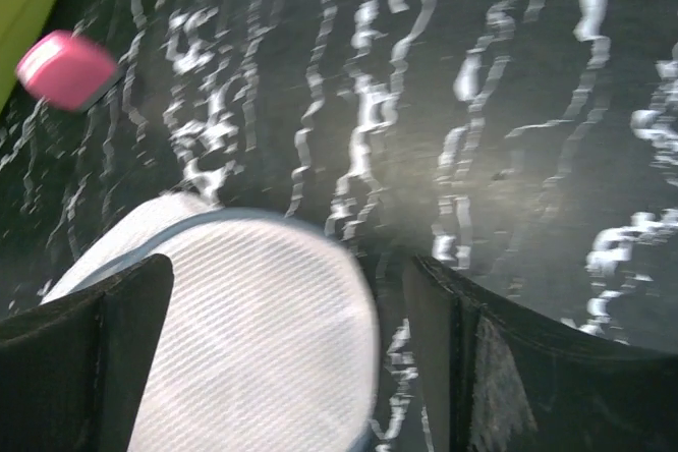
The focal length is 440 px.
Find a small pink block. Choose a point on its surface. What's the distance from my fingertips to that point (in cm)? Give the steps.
Where the fingertips would meet: pixel (286, 263), depth ≈ 14.9 cm
Small pink block: pixel (68, 72), depth ≈ 27.2 cm
Forward = object depth − fingertip depth = 27.2 − 14.9 = 12.3 cm
Right of the fingertips ≈ -14.2 cm
Down from the fingertips ≈ -10.4 cm
Distance = √(forward² + right² + down²) = √(12.3² + (-14.2)² + (-10.4)²) = 21.5 cm
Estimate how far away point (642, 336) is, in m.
0.241
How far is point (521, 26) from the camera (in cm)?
25.5
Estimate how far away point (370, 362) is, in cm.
25.0
